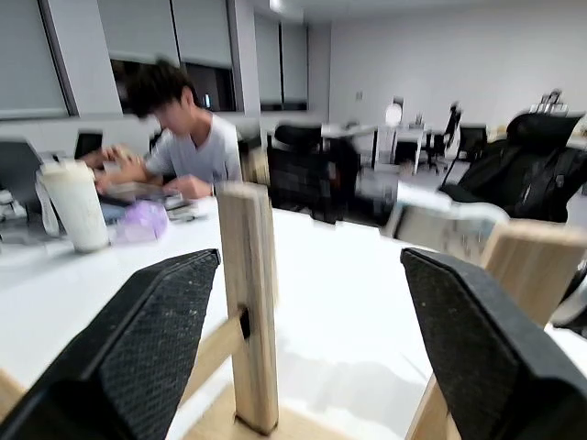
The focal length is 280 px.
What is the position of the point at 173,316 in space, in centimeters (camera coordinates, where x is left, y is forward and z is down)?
(3.2, 7.0, 2.0)

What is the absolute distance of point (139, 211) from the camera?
0.60 m

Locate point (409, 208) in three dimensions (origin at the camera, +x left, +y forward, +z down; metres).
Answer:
(-0.095, 0.241, -0.025)

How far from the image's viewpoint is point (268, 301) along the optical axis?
0.663ft

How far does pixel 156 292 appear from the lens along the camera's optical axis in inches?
2.51

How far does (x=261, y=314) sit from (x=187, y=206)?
2.327ft

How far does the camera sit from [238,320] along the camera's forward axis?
0.654 ft

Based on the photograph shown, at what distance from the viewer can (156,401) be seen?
6.1 cm

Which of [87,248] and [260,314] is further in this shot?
[87,248]

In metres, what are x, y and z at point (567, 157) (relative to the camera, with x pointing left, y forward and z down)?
(-0.865, 0.893, -0.259)

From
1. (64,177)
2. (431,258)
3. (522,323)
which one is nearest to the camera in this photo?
(522,323)

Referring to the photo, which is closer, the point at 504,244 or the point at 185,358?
the point at 185,358

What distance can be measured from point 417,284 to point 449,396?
30 millimetres

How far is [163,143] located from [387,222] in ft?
3.42

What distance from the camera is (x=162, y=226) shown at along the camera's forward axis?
630 millimetres

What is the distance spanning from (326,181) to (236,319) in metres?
0.13

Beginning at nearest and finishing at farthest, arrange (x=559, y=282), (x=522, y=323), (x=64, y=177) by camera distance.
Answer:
(x=522, y=323), (x=559, y=282), (x=64, y=177)

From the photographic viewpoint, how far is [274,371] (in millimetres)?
222

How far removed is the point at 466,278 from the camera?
6.6cm

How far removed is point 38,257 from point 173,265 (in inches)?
26.06

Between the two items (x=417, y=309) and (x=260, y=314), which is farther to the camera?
(x=260, y=314)

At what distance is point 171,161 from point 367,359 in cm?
101.7

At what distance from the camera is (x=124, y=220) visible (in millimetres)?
587
